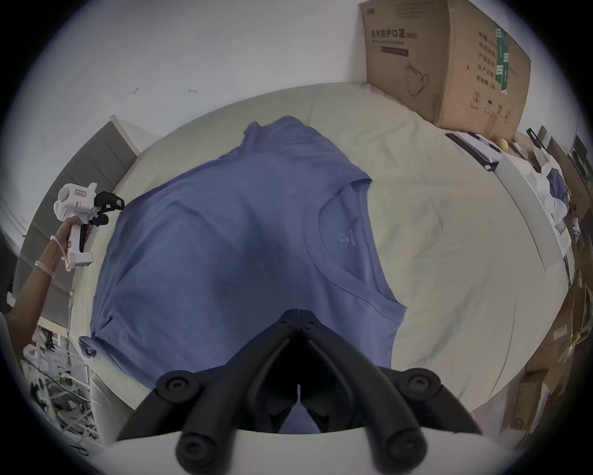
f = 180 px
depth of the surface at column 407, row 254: 0.184 m
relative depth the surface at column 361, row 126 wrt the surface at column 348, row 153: 0.052 m
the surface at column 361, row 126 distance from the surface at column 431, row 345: 0.434 m
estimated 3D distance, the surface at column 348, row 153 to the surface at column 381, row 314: 0.270 m
